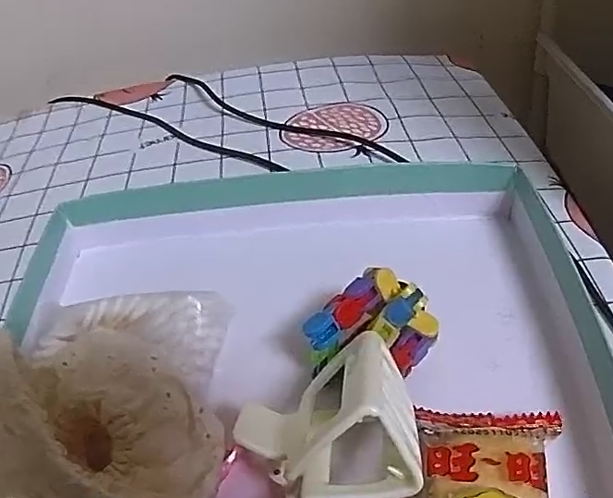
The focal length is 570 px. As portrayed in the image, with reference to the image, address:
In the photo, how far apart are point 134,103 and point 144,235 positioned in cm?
18.9

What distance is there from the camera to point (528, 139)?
348 millimetres

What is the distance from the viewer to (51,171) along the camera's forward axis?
361 mm

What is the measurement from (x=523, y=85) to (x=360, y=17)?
0.566 ft

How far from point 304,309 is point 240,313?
0.03 meters

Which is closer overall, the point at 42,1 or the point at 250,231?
the point at 250,231

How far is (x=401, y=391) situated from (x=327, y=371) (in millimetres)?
29

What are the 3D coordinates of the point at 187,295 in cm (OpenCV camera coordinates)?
(-4.5, 1.7, 21.4)

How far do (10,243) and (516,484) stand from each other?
0.29 m

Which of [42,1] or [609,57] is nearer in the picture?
[42,1]

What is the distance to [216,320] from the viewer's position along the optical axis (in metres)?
0.22

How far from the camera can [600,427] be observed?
6.87 inches

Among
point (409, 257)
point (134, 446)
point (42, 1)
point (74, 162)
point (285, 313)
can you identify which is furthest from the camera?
point (42, 1)

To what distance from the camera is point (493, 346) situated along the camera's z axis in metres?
0.22

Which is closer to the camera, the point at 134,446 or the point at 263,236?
the point at 134,446

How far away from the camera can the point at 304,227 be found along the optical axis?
0.28 m

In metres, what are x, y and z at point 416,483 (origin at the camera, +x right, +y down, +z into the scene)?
(0.030, 0.061, 0.140)

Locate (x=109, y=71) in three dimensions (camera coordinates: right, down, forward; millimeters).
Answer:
(-173, -164, 473)

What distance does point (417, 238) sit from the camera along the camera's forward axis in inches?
10.55

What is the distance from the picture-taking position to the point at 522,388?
20.2 cm

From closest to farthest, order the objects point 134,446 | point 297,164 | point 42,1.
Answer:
point 134,446 → point 297,164 → point 42,1

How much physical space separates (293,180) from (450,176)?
7.6 centimetres

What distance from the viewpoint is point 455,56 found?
0.45 metres
